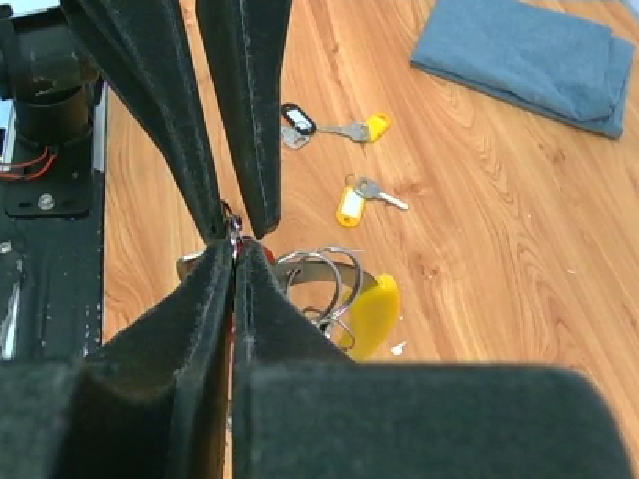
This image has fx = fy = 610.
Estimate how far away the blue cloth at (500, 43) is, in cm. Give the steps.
Actual size ≈ 23.9 cm
Endpoints: (431, 19), (627, 89)
Size in the image = sqrt((627 - 431)^2 + (89 - 19)^2) = 208 px
Depth = focal length * actual size / size in the image = 610 * 23.9 / 208 = 70.1 cm
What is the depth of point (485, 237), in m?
0.562
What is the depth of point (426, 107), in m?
0.667
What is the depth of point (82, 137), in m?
0.564
